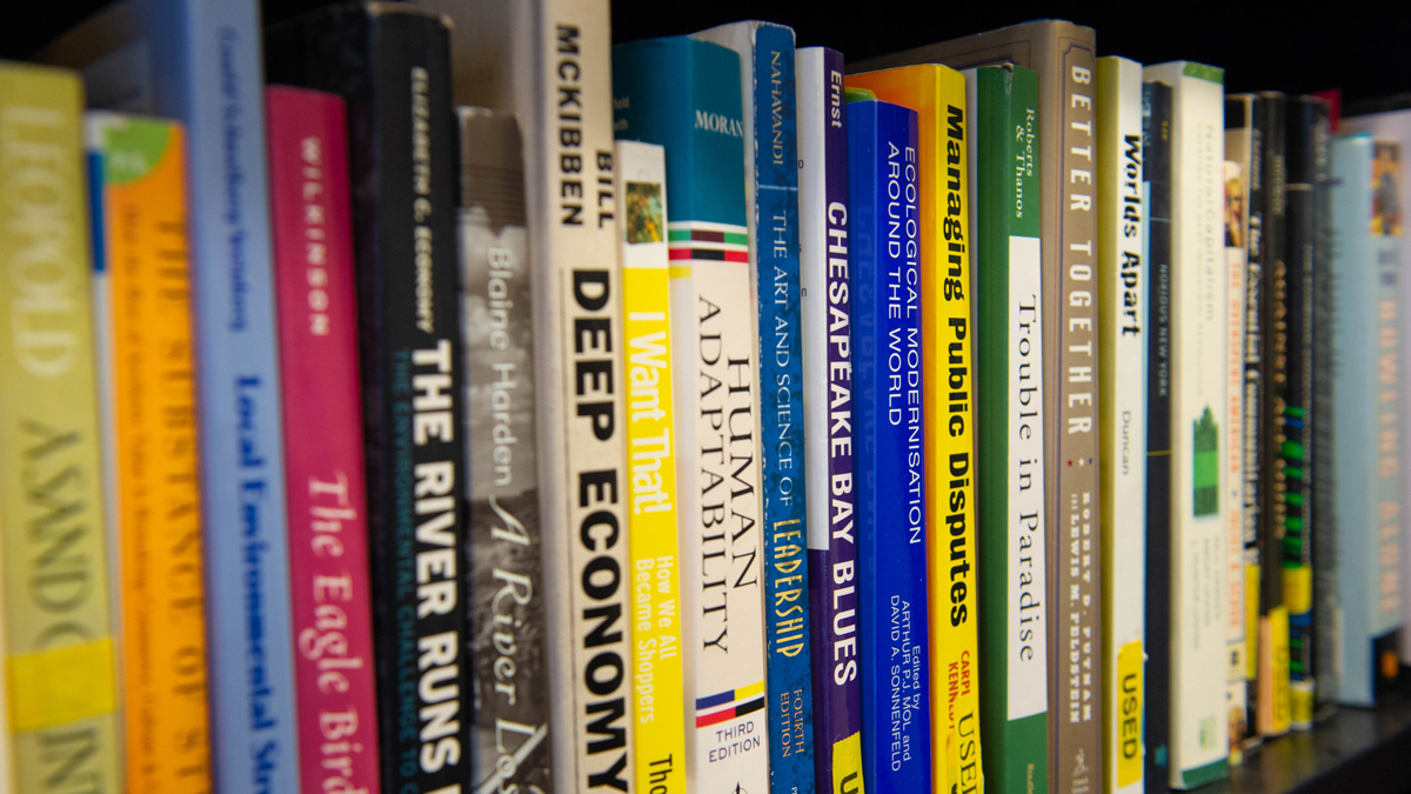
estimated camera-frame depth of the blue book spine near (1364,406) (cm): 42.1
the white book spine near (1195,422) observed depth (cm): 36.2
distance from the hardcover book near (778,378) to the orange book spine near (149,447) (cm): 14.6
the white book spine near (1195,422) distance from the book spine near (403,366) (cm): 25.7
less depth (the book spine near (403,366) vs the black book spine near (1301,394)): book spine
